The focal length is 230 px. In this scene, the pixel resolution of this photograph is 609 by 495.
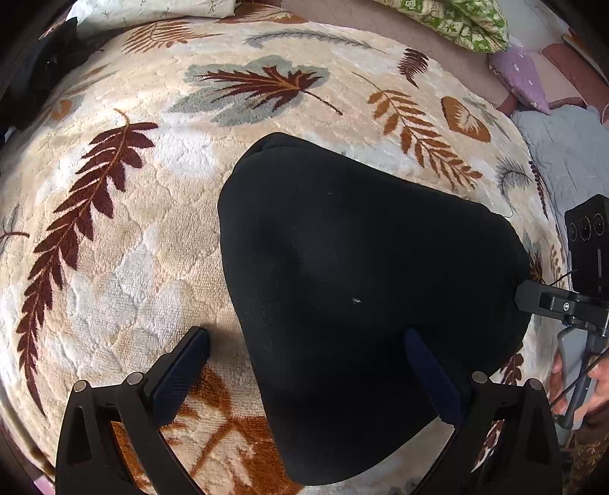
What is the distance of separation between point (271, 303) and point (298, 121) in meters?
0.155

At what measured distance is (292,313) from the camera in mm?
112

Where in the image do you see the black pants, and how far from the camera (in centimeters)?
(362,286), 11.6 centimeters

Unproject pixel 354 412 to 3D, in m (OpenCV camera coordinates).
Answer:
(0.024, 0.079, 0.101)

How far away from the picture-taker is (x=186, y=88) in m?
0.163

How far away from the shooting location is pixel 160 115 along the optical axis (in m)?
0.146

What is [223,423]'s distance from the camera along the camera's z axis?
0.336 feet

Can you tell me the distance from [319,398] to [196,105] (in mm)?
241

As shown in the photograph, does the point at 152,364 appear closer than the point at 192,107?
Yes

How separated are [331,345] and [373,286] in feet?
0.121

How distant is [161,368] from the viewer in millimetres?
73

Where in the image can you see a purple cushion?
(522, 76)

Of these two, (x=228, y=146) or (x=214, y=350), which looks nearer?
(x=214, y=350)

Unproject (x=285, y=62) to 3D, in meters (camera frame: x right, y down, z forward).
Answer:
(-0.027, -0.238, 0.206)

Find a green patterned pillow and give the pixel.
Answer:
(456,23)

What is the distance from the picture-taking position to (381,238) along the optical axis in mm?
122

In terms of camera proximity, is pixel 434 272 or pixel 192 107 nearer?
pixel 434 272

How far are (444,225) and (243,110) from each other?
0.600 feet

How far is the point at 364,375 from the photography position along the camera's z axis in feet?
0.350

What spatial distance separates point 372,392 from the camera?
105 mm
